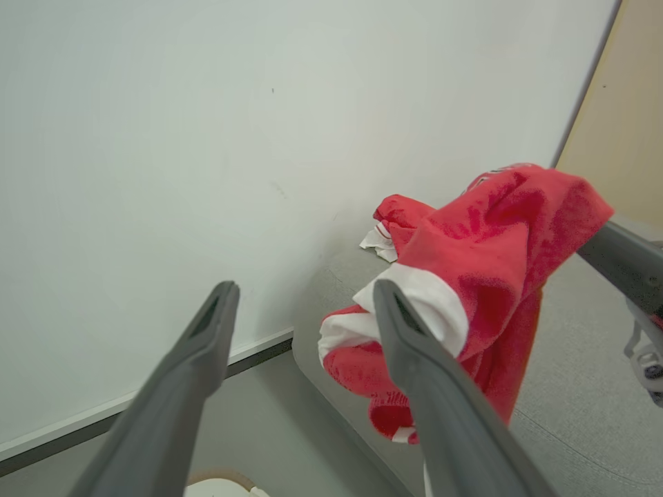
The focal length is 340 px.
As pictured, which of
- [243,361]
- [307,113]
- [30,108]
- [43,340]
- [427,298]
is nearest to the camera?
[427,298]

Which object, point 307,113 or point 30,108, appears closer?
point 30,108

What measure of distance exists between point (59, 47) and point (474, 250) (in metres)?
0.48

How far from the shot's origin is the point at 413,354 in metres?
0.08

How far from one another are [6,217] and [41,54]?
7.79 inches

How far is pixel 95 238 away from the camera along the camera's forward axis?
0.45 metres

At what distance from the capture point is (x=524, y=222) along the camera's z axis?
0.16 metres

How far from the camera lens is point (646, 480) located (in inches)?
13.44

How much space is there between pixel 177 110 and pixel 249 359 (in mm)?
554

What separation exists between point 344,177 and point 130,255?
17.88 inches

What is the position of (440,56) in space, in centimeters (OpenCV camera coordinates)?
(24.0, -42.5, 77.9)

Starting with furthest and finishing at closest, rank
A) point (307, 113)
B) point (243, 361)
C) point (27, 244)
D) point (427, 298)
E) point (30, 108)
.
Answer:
point (243, 361) > point (307, 113) > point (27, 244) > point (30, 108) > point (427, 298)

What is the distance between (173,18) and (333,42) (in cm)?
27.4

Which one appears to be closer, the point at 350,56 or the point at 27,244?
the point at 27,244

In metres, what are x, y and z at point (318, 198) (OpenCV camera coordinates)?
(-0.029, -0.105, 0.717)

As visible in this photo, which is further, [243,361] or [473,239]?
[243,361]

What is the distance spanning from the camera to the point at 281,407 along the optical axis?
2.326ft

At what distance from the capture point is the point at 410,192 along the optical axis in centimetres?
92.9

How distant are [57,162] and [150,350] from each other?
0.36 meters

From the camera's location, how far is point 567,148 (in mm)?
1413

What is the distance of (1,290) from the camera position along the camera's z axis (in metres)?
0.40

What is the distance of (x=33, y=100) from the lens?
35.1 centimetres

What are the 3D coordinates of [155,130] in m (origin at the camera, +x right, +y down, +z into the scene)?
(-0.245, -0.166, 0.454)
